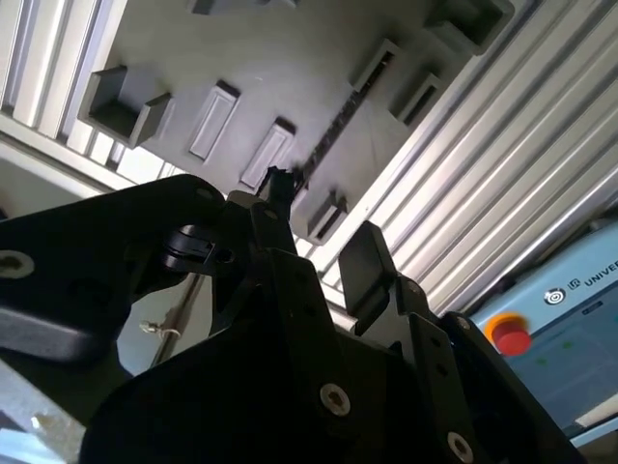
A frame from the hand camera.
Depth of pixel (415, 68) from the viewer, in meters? 0.258 m or so.
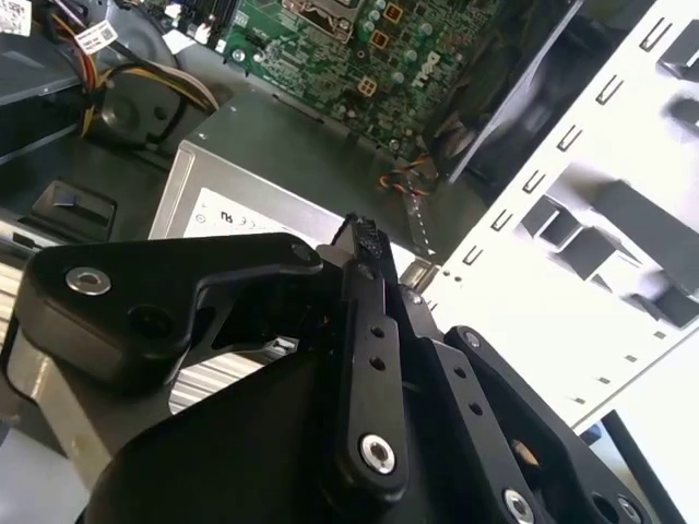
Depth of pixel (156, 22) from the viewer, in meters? 0.300 m or so.
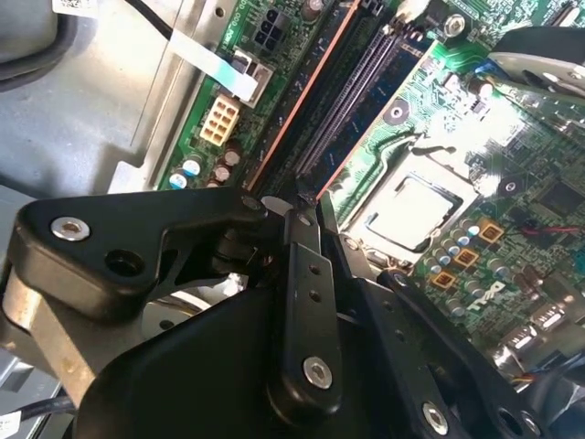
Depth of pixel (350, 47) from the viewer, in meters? 0.143 m or so.
